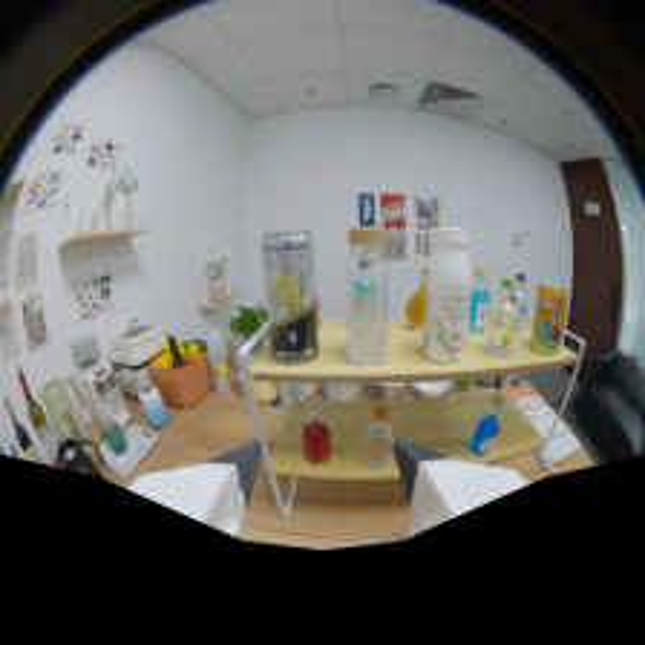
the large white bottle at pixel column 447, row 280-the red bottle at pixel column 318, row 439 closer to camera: large white bottle
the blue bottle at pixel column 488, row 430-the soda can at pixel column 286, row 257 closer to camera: soda can
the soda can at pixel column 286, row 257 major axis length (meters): 0.137
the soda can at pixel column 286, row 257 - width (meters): 0.051
